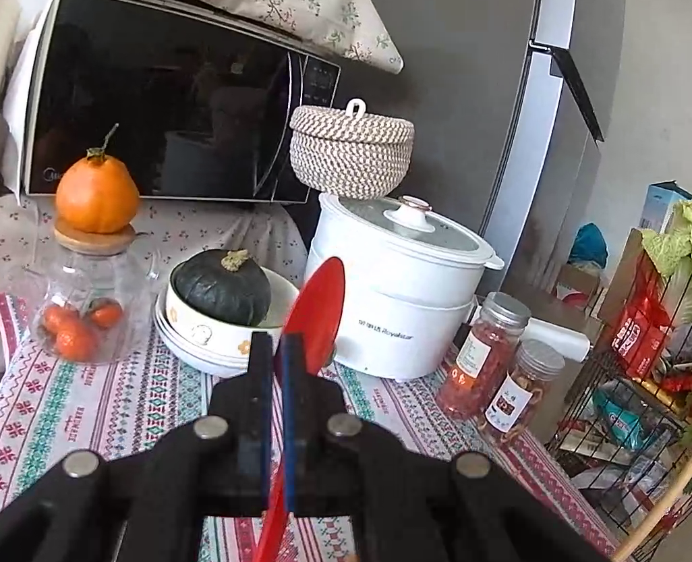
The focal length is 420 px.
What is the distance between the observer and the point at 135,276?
0.378 m

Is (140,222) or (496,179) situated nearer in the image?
(140,222)

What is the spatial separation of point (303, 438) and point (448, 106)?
0.737 meters

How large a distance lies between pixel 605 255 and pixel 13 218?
9.523 ft

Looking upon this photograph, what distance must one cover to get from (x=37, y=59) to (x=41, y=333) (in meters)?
0.299

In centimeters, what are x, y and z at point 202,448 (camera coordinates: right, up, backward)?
(-2.5, -3.1, -6.8)

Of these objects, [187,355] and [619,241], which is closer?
[187,355]

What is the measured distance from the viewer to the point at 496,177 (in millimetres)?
663

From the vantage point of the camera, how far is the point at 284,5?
0.468m

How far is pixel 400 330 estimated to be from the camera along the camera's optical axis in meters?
0.462

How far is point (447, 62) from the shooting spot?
2.230 ft

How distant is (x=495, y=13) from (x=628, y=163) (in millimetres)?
2394

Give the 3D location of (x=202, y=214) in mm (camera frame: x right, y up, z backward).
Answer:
(-220, 101, -606)

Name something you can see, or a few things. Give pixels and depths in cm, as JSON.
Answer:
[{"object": "striped tablecloth", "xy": [133, 408], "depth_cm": 32.3}, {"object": "white cooker", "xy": [395, 300], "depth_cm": 44.8}, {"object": "red spoon", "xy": [315, 311], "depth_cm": 15.6}, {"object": "squash bowl", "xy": [220, 334], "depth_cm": 37.4}]

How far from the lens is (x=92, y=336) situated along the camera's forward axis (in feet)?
1.126

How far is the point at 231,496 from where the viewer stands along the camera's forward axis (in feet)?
0.208

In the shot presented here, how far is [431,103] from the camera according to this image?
2.352ft

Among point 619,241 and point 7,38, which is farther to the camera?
point 619,241
